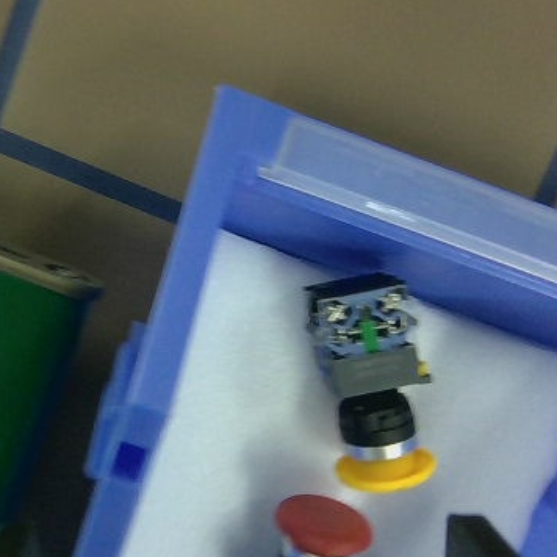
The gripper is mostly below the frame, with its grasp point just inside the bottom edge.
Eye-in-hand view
Query: How far forward of the tool tip is the red button at <323, 526>, along the tool axis? Measure in inches. Roughly is fine. Answer in JSON.
Result: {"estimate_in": 5}
Query: how much distance between gripper fingers and the yellow button at <384, 470>
Measure in inches. Roughly is fine. Answer in JSON.
Result: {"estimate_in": 6}
Query: Hey, is the hand aimed at the red button at <323, 526> to within about 1.1in? Answer in JSON.
Result: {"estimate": false}
